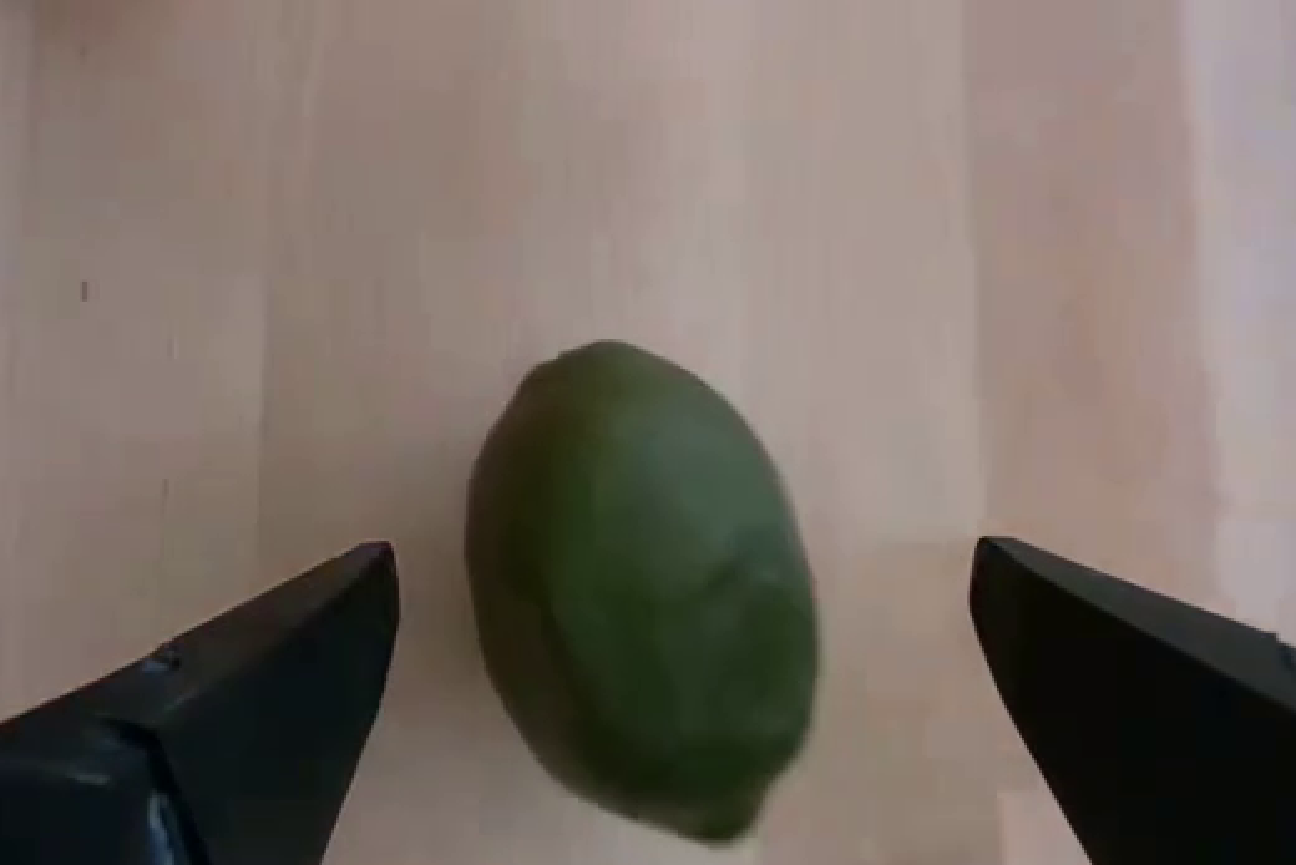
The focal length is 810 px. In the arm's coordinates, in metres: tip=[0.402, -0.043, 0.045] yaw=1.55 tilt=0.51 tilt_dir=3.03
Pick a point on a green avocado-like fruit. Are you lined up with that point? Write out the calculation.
Green avocado-like fruit: pixel (634, 549)
Where the gripper would land: (669, 587)
Gap right in the picture: about -0.005 m
Gap up in the picture: about 0.005 m
Picture right, in the arm's axes = (cos(yaw), sin(yaw)) = (cos(1.55), sin(1.55)) = (0.021, 1.000)
Picture up, in the arm's axes = (-sin(yaw), cos(yaw)) = (-1.000, 0.021)
Move = gap right * picture right + gap up * picture up = -0.005 * (0.021, 1.000) + 0.005 * (-1.000, 0.021) = (-0.005, -0.005) m
New position = tip + move = (0.402, -0.043) + (-0.005, -0.005) = (0.397, -0.048) m
Length of the move = sqrt((-0.005)^2 + (-0.005)^2) = 0.007 m
Lined up (within 0.02 m)? 0.007 < 0.02, so yes
